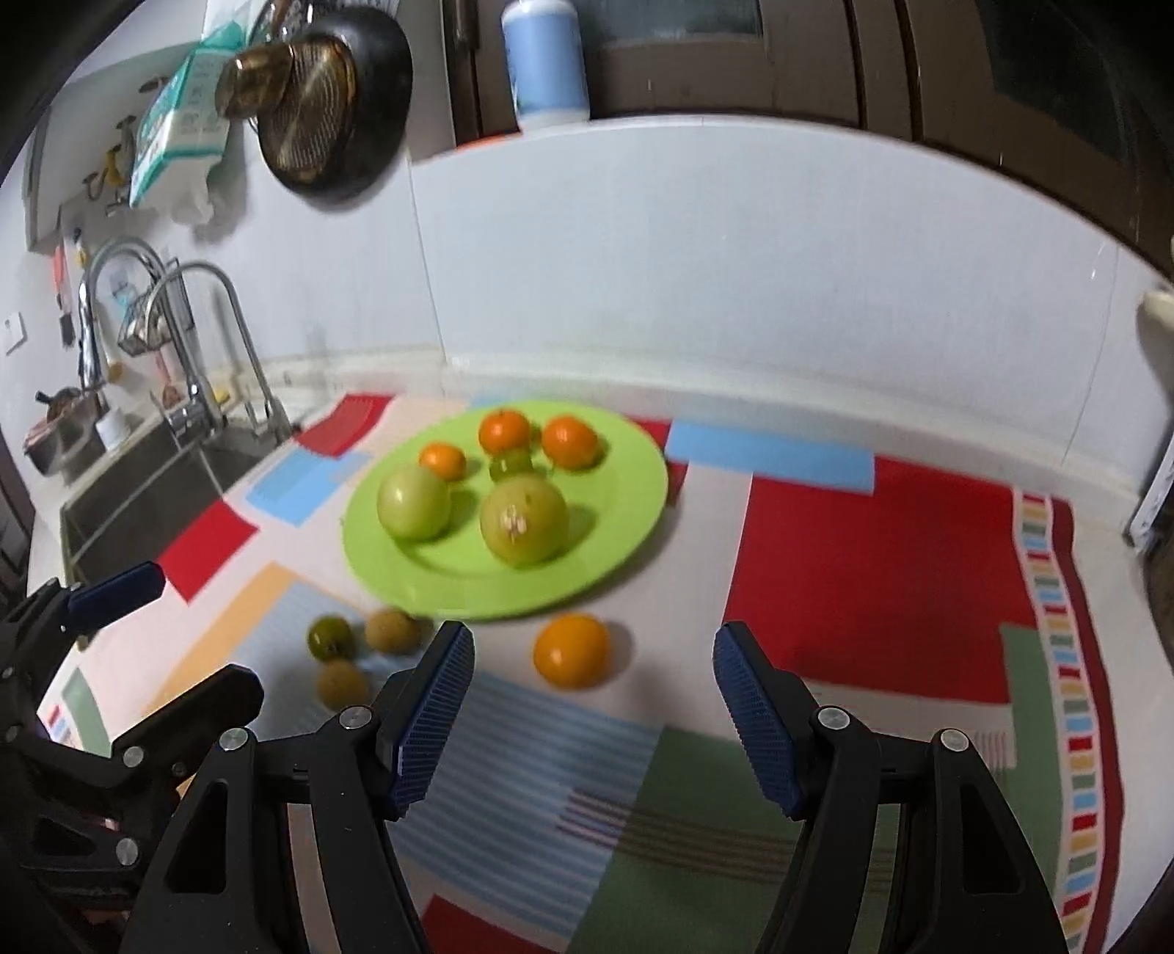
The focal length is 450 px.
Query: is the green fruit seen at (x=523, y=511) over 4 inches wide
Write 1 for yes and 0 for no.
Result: 0
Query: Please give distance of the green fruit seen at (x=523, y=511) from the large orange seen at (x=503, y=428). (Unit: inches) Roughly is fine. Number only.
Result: 5
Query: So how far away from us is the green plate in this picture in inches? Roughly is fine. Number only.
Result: 10
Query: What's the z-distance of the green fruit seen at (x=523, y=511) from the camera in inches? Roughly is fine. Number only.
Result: 9
